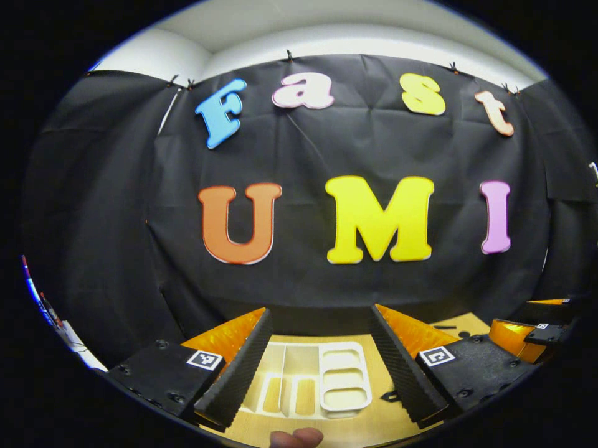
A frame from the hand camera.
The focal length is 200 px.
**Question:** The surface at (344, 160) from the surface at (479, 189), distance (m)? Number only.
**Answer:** 0.496

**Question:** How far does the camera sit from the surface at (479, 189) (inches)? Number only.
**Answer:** 18.0

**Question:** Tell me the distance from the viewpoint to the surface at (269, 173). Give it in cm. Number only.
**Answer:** 57.2

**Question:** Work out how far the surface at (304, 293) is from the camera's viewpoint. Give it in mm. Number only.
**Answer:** 581

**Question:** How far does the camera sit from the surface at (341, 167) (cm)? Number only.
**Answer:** 54.5

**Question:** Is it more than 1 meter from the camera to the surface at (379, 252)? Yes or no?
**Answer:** No

